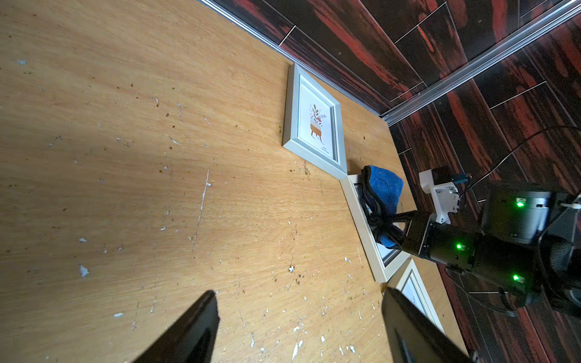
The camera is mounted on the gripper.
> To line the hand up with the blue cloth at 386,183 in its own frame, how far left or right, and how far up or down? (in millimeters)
You'd move 189 millimeters right and 106 millimeters down.
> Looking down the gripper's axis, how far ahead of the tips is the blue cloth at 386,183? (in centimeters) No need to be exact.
32 centimeters or so.
